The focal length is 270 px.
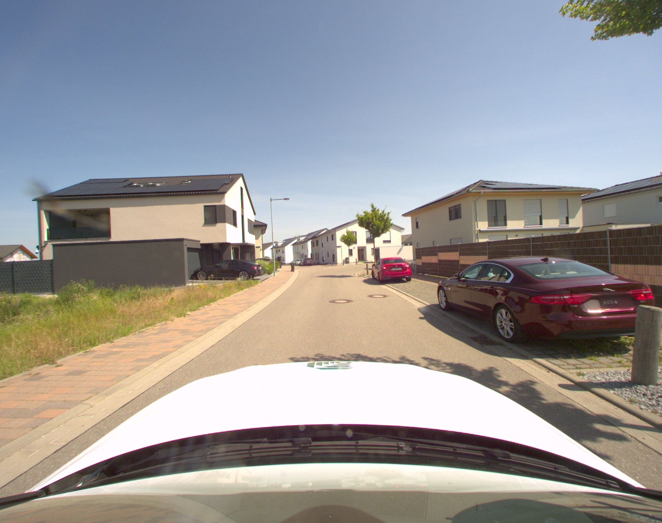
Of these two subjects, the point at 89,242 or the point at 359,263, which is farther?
the point at 359,263

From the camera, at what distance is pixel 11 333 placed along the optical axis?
469 cm

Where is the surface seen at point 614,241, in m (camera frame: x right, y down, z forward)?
(6.61, -0.46, 6.54)

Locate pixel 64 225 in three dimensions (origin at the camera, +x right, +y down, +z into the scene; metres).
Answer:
(-21.11, -2.83, 21.26)

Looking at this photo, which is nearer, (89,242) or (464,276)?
(464,276)

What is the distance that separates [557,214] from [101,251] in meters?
33.5

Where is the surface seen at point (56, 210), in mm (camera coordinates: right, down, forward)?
(-20007, -3695, 19544)

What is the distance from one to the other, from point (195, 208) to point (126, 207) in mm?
5050

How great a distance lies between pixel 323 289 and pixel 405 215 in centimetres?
2061

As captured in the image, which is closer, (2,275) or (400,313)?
(400,313)

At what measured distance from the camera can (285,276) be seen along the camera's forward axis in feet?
74.9

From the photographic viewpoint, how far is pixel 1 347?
4323 millimetres

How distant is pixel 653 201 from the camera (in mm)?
24480

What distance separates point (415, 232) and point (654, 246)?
24.7m

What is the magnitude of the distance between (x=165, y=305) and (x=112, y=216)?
1617cm

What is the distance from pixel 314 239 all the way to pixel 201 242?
43032 millimetres

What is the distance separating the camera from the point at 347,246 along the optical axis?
48.4m

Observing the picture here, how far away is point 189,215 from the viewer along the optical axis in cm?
2008

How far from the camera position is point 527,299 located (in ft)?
14.2

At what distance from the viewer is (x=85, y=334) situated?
507 centimetres

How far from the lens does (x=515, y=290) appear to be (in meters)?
4.60

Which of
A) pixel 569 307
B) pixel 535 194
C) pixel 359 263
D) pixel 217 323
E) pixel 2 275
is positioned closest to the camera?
pixel 569 307

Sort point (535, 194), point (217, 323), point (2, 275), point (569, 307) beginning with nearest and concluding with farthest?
point (569, 307), point (217, 323), point (2, 275), point (535, 194)
